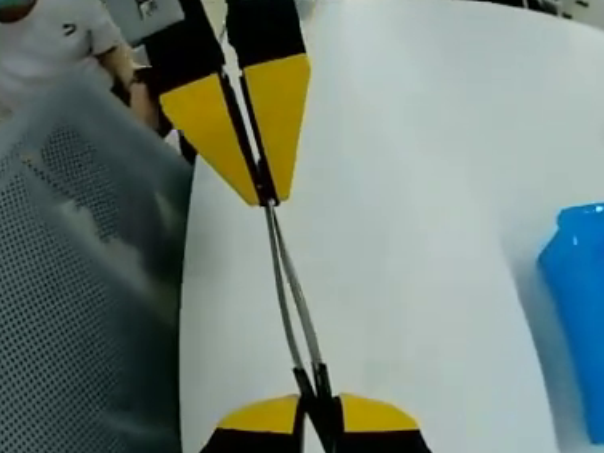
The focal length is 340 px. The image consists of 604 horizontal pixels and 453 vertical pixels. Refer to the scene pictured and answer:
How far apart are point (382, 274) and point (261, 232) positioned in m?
0.093

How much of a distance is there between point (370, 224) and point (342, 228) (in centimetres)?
2.2

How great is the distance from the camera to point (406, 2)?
545 millimetres

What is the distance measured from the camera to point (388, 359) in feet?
0.626

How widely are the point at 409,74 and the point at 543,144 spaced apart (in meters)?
0.180

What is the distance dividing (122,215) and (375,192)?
201 mm

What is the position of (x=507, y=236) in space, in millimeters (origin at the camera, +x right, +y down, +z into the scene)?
(158, 7, 229)

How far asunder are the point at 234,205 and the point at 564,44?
693mm

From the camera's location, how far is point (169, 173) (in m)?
0.287

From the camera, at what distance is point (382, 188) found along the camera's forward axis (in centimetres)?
26.8

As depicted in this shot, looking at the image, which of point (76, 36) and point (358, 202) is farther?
point (76, 36)

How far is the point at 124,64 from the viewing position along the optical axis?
0.781 m

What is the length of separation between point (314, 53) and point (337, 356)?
0.383m

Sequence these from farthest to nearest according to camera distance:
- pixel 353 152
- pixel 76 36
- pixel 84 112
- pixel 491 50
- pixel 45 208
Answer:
1. pixel 76 36
2. pixel 491 50
3. pixel 353 152
4. pixel 84 112
5. pixel 45 208

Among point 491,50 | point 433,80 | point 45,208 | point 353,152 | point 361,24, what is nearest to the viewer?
point 45,208

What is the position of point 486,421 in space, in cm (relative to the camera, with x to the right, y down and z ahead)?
(11.0, 11.8, 15.8)

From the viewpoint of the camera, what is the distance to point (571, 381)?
15.8cm

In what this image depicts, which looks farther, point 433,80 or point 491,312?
point 433,80

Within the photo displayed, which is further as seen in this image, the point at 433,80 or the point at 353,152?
the point at 433,80

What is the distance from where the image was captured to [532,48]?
1.383 ft

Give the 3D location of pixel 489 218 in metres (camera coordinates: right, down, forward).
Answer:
(0.148, -0.007, 0.240)

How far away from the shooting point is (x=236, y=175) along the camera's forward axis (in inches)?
4.16

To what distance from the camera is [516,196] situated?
250 millimetres
